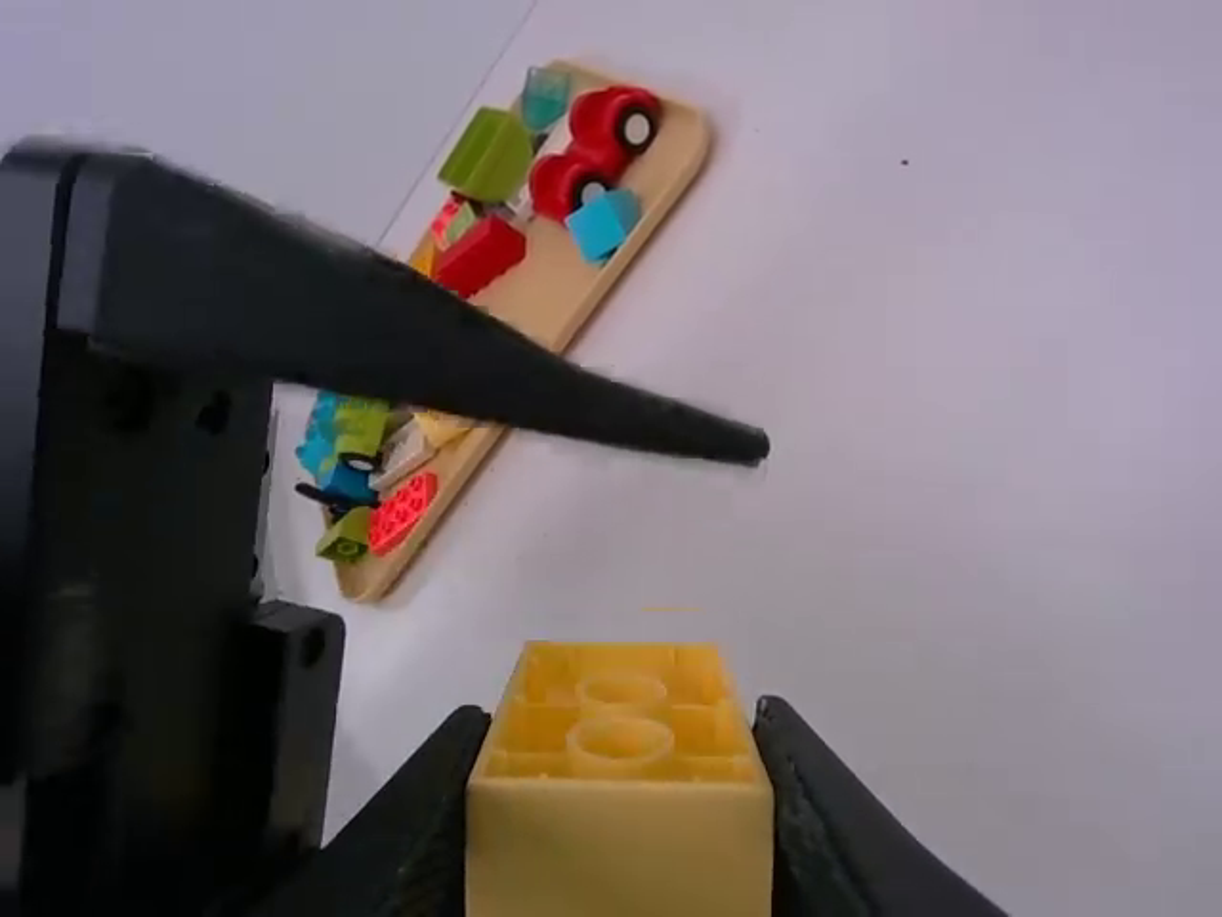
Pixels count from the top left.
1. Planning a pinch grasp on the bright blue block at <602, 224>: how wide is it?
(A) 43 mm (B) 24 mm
A
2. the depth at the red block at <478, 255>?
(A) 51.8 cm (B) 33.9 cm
A
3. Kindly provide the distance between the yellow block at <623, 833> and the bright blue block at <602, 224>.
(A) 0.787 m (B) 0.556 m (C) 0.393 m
C
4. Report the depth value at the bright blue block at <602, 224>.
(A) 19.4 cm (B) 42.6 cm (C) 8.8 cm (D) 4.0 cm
B
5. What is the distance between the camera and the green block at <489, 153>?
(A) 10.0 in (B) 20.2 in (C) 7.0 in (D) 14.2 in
B
